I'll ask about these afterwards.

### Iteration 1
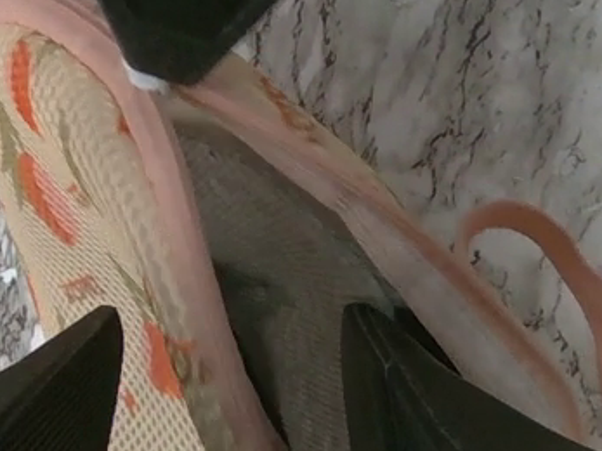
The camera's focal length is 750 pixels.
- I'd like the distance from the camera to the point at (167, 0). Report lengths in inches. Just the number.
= 4.0
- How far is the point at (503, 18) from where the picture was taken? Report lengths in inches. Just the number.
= 8.5

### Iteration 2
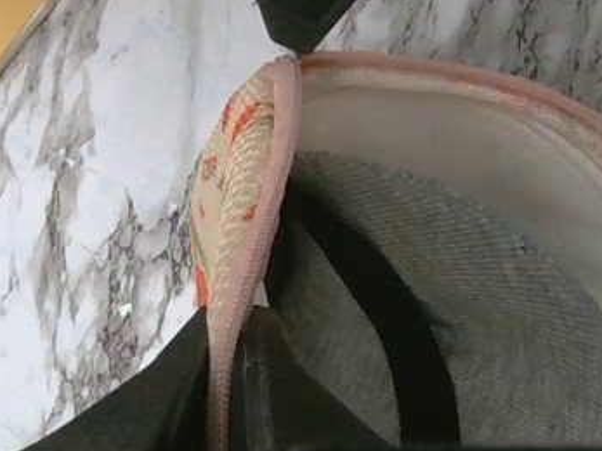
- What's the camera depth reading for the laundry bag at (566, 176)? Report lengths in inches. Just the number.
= 7.0
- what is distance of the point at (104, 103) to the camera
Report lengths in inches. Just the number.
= 14.9
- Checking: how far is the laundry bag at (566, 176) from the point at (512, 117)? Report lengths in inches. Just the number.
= 0.8

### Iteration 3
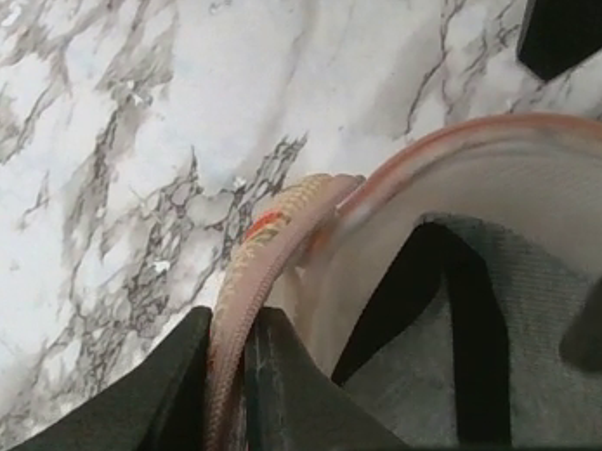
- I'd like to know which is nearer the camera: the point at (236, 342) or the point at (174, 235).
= point at (236, 342)
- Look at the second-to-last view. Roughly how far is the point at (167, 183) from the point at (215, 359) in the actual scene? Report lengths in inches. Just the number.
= 9.8

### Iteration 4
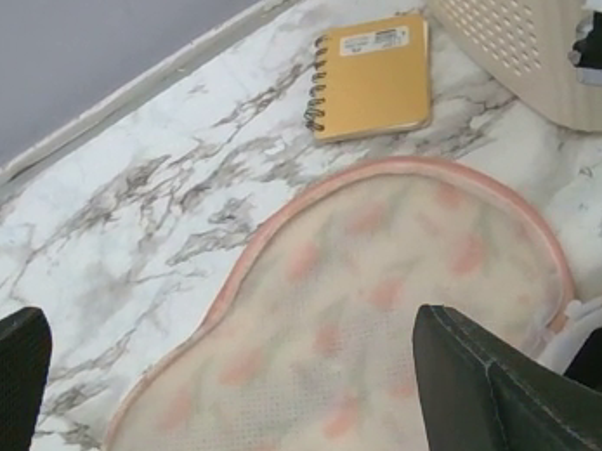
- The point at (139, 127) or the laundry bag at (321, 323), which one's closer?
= laundry bag at (321, 323)
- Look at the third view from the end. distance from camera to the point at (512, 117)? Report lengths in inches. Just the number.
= 6.8

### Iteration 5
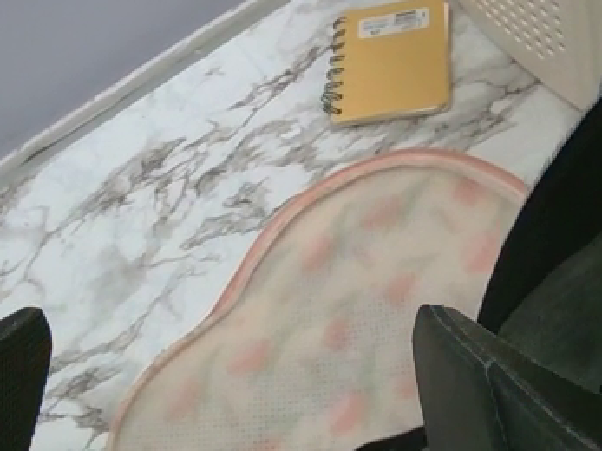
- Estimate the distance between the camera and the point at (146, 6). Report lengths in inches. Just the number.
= 24.2
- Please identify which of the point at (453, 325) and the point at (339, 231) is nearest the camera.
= point at (453, 325)
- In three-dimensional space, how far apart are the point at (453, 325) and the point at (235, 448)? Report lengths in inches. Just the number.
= 12.4
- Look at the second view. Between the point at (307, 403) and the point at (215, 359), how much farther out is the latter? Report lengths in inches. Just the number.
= 0.8
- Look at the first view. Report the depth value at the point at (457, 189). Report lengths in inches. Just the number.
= 8.8
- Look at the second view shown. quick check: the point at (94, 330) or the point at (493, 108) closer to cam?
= point at (493, 108)
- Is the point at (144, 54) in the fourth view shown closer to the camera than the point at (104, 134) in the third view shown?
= nope
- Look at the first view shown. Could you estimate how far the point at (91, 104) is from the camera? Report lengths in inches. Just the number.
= 5.2
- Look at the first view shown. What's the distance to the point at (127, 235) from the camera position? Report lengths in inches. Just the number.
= 5.1
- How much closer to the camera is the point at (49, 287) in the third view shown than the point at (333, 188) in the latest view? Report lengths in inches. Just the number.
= 4.3
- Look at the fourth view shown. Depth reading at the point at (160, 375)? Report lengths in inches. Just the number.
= 18.4
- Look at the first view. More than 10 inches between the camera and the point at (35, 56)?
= nope
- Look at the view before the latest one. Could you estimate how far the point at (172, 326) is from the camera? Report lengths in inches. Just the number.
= 19.1
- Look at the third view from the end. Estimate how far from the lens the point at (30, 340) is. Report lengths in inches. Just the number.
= 15.1
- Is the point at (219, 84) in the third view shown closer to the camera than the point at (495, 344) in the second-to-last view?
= nope
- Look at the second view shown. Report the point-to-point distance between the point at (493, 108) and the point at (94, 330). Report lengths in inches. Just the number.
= 10.2
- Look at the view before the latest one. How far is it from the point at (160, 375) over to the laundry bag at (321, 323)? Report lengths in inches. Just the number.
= 4.3
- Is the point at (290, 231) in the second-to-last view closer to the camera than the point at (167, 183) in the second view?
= nope
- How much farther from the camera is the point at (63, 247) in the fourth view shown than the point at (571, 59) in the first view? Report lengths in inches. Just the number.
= 13.8
